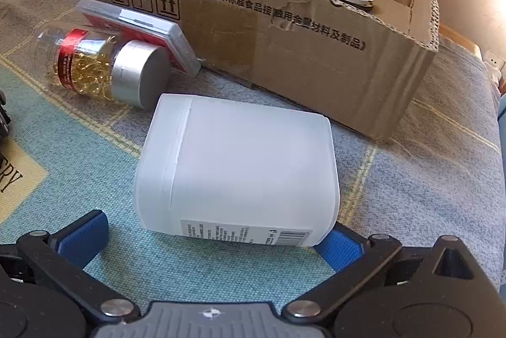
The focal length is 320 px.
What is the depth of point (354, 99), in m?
0.166
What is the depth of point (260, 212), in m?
0.106
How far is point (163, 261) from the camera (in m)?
0.139
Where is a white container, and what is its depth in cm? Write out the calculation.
Location: (225, 170)
Edges: (140, 158), (338, 186)
Span in the image = sqrt((338 - 140)**2 + (186 - 158)**2) = 200 px
Physical span ~ 7.2 cm
Distance = focal length * physical span / span in the image = 320 * 7.2 / 200 = 11.5 cm
